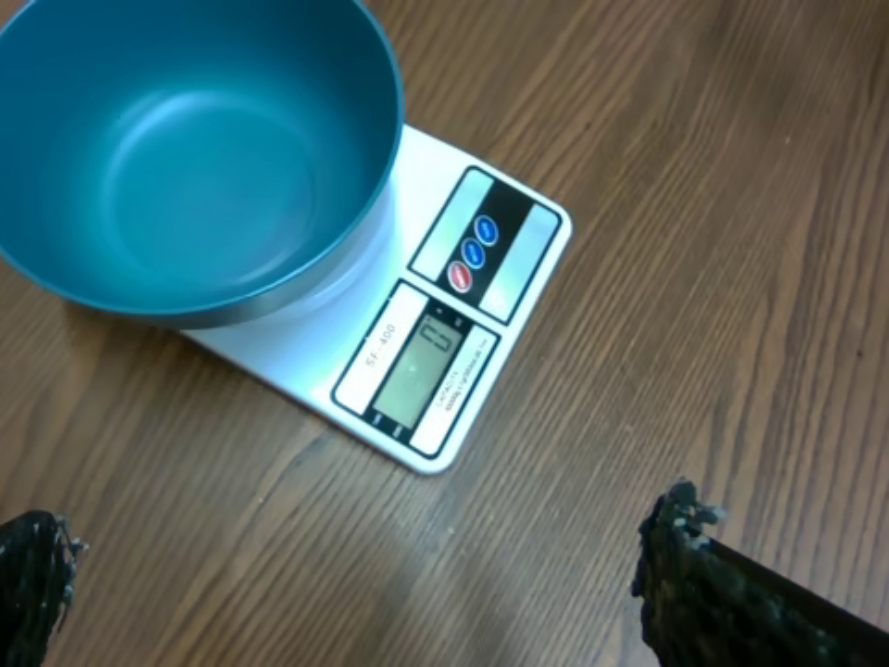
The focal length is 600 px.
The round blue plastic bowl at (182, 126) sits twenty-five centimetres from the gripper's fingertips.
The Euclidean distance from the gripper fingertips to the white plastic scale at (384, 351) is eighteen centimetres.
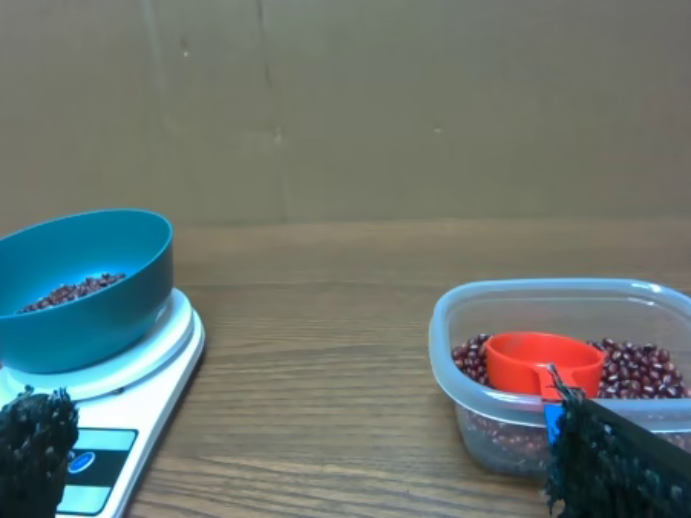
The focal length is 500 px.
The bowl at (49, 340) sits twenty-eight centimetres from the gripper's fingertips.
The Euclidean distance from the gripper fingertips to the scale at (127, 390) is thirty centimetres.
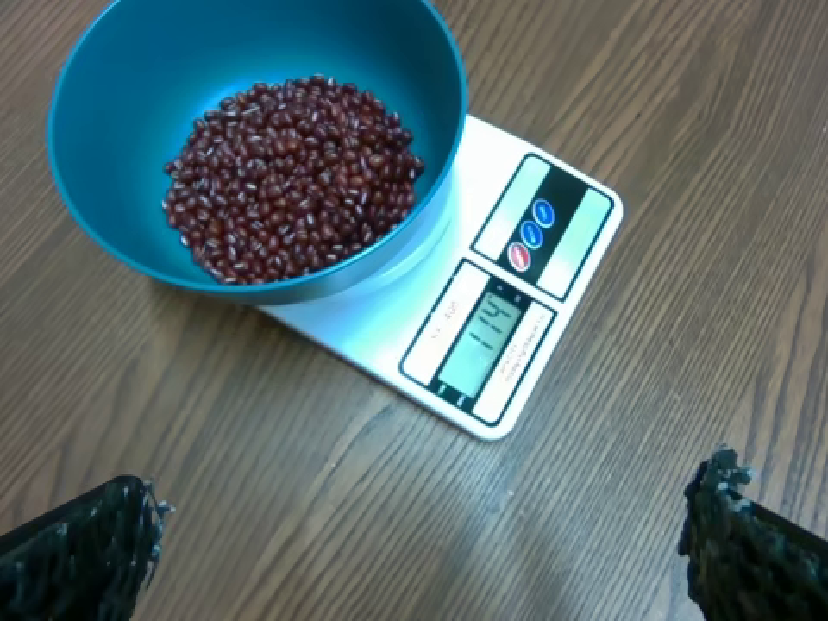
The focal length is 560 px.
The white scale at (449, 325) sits eighteen centimetres from the gripper's fingertips.
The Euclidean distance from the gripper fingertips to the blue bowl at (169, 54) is twenty-six centimetres.
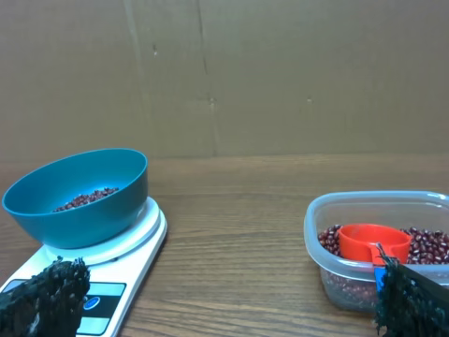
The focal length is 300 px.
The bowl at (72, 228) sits twenty-eight centimetres from the gripper's fingertips.
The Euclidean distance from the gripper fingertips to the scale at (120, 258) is thirty centimetres.
